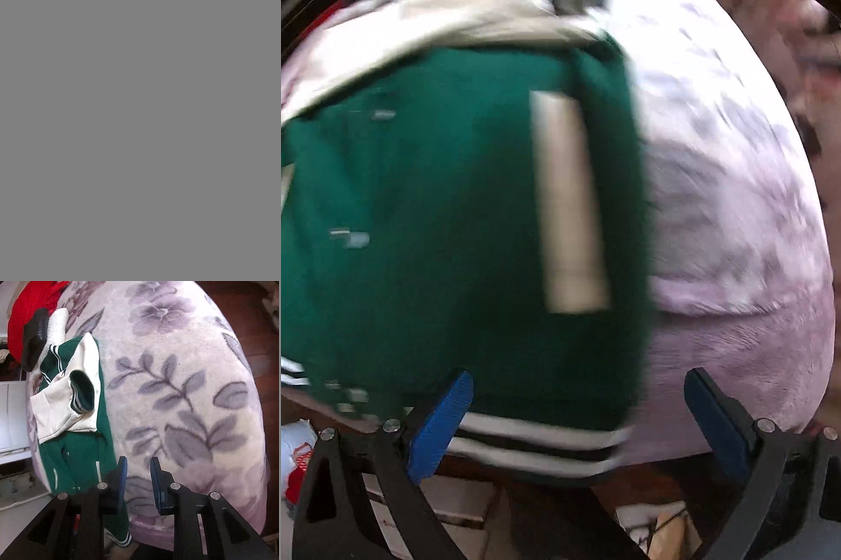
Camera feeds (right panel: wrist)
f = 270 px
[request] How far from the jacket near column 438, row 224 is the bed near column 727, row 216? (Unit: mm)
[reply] Roughly 214 mm
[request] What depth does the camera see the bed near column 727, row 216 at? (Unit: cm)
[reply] Roughly 17.5 cm
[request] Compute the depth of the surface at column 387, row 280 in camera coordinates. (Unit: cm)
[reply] Roughly 16.5 cm
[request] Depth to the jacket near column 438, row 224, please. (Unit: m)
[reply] Roughly 0.166 m
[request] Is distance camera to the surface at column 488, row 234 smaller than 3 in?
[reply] Nope
